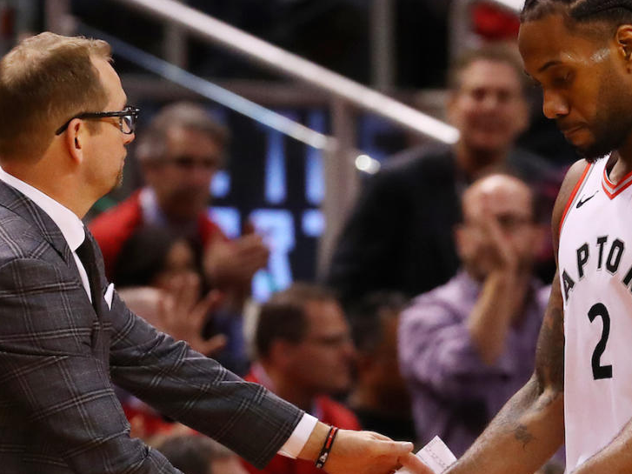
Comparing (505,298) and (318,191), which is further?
(318,191)

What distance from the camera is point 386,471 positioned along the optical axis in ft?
28.1

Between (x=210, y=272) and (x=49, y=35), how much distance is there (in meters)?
7.12

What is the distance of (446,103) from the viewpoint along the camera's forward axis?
1821 centimetres

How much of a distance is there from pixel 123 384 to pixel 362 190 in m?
7.04

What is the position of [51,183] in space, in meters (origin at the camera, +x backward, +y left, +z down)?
(-7.27, 0.57, -0.12)

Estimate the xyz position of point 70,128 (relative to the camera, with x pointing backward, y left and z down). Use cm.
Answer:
(-723, 52, -23)

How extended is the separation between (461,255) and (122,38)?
298cm

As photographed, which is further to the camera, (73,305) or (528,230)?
(528,230)

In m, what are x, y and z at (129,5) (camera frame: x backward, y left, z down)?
(-16.61, 0.91, -1.13)

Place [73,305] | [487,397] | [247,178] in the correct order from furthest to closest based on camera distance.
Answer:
1. [247,178]
2. [487,397]
3. [73,305]

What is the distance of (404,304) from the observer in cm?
1474

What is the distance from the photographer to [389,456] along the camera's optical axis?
850cm

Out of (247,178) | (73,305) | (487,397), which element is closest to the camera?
(73,305)

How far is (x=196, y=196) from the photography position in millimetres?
14479

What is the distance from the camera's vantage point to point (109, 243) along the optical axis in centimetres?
1370

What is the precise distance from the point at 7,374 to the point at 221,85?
32.7ft

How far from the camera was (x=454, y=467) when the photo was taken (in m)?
8.15

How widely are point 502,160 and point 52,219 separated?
7952 millimetres

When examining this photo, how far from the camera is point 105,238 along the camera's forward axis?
45.1 ft

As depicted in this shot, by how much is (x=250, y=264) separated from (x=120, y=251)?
100 centimetres

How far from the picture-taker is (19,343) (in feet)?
22.8
